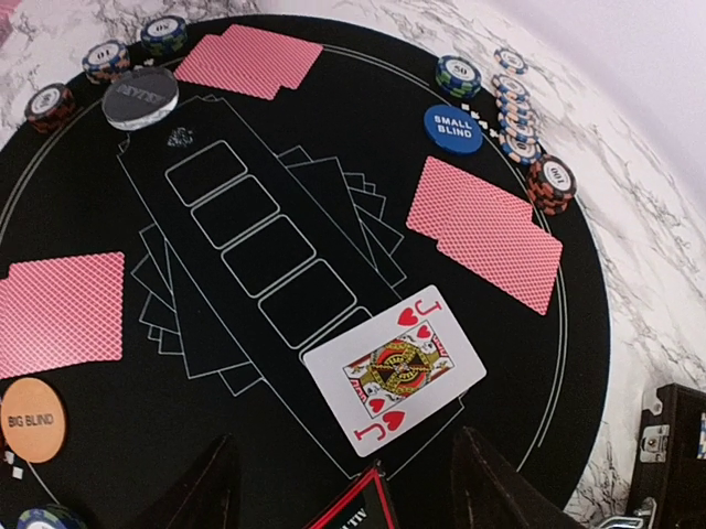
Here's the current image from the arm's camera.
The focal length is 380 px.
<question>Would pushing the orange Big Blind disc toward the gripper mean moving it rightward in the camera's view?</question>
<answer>Yes</answer>
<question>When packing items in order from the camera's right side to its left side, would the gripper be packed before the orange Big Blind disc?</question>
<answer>Yes</answer>
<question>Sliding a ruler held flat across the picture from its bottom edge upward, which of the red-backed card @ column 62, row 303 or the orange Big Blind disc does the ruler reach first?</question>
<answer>The orange Big Blind disc</answer>
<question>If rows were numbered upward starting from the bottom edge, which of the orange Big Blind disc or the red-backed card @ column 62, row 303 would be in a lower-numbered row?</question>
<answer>The orange Big Blind disc</answer>
